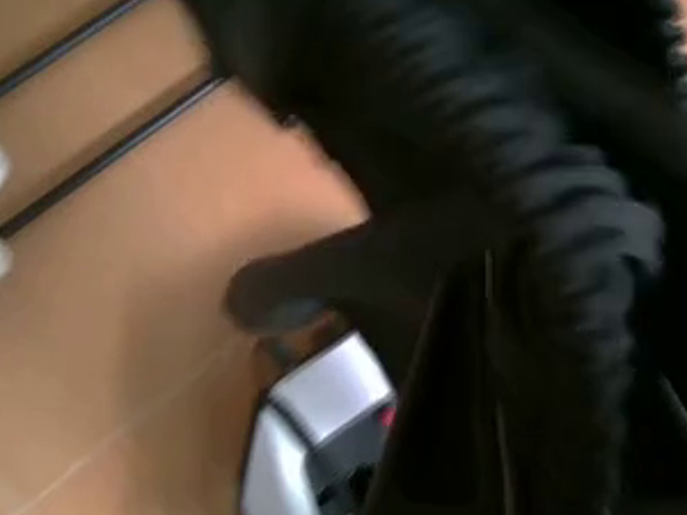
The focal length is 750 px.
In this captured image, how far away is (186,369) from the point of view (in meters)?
1.22

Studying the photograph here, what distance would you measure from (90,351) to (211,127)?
15.54 inches

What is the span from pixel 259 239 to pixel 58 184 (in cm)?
30.2

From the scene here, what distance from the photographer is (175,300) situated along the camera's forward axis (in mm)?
1222

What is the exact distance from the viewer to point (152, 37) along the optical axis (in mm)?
1247

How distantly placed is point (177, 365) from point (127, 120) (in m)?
0.39

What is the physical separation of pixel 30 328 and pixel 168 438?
0.843ft

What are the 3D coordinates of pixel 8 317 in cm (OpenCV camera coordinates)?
(-48.4, 9.0, 118.0)

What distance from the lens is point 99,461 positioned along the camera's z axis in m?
1.18

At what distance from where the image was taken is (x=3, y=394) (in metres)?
1.17

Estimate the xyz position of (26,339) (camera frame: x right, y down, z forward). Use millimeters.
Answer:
(-460, 124, 1181)

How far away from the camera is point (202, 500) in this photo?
1.20m

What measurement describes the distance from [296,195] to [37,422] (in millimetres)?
519

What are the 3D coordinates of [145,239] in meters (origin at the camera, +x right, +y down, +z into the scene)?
(-0.299, -0.026, 1.223)

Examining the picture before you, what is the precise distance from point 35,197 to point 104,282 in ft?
0.51

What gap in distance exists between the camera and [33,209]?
119.2 cm

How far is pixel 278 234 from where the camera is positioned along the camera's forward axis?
1257mm

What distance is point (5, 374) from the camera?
3.846ft
